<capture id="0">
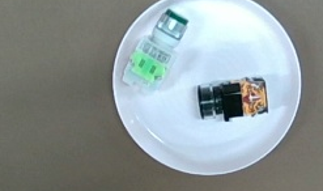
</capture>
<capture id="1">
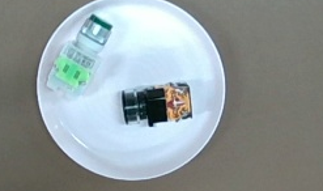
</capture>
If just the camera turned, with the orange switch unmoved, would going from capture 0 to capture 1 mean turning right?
yes
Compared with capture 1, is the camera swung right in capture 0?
no
